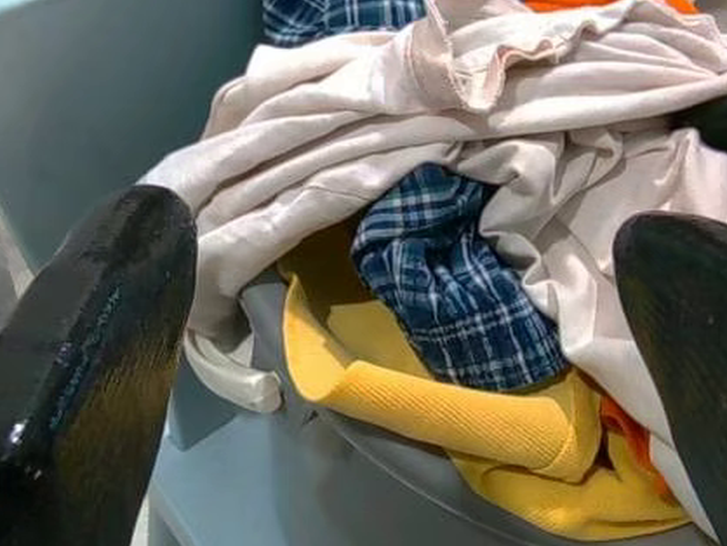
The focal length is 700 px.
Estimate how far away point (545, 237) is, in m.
0.252
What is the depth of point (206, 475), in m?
0.510
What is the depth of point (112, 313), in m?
0.069
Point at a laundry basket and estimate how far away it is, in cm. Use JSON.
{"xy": [73, 70], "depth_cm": 31.5}
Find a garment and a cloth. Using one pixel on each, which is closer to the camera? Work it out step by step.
Garment: pixel (526, 447), depth: about 21.0 cm
Cloth: pixel (421, 253), depth: about 23.6 cm
Comparison: 21.0 < 23.6
Closer to the camera: garment
